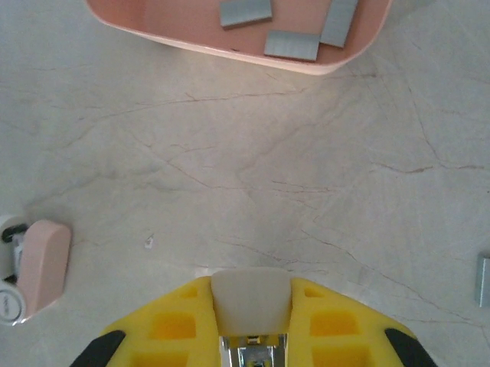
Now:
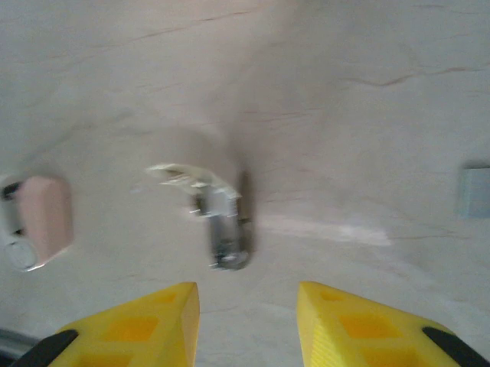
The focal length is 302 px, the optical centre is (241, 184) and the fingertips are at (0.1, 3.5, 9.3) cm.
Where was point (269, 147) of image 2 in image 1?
[295, 218]
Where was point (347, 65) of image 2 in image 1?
[374, 151]
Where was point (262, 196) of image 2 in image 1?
[284, 264]
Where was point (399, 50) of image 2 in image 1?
[422, 144]
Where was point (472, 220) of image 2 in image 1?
[487, 309]
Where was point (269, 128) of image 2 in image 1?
[296, 200]
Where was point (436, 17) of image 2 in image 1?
[455, 121]
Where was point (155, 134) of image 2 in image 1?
[181, 191]
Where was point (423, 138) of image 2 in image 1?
[442, 224]
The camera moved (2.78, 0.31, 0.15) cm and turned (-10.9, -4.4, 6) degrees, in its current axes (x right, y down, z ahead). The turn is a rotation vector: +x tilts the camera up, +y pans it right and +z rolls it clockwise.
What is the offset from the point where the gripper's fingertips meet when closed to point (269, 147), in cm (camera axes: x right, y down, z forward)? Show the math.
Match in image 1: (295, 218)
Lens distortion: small
Without the rotation = (295, 218) rotated by (10.9, 4.4, -6) degrees = (320, 153)
Disparity in x = 320 - 269 = 51 px
Pixels from centre = 320 - 241 = 79 px
Depth = (focal length * move right - pixels from centre * move ahead) / disparity = (302 * 2.78 - 79 * 0.15) / 51 = (839.56 - 11.85) / 51 = 827.71 / 51 = 16.2 cm
Right of the camera = (x - centre x) * depth / focal length = (269 - 241) * 16.2 / 302 = 1.5 cm
Down from the camera = (y - centre y) * depth / focal length = (147 - 184) * 16.2 / 302 = -2.0 cm
Offset = (right, down, depth) - fingertips = (1.5, -2.0, 16.2) - (0.1, 3.5, 9.3) = (1.4, -5.5, 6.9) cm
Would closing now pinch that exact spot? no
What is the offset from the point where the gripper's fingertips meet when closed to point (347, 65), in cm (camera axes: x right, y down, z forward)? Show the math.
Match in image 1: (374, 151)
Lens distortion: small
Without the rotation = (374, 151) rotated by (10.9, 4.4, -6) degrees = (402, 72)
Disparity in x = 402 - 347 = 55 px
Pixels from centre = 402 - 241 = 161 px
Depth = (focal length * move right - pixels from centre * move ahead) / disparity = (302 * 2.78 - 161 * 0.15) / 55 = (839.56 - 24.15) / 55 = 815.41 / 55 = 14.8 cm
Right of the camera = (x - centre x) * depth / focal length = (347 - 241) * 14.8 / 302 = 5.2 cm
Down from the camera = (y - centre y) * depth / focal length = (65 - 184) * 14.8 / 302 = -5.8 cm
Offset = (right, down, depth) - fingertips = (5.2, -5.8, 14.8) - (0.1, 3.5, 9.3) = (5.1, -9.3, 5.5) cm
Would closing now pinch that exact spot? no
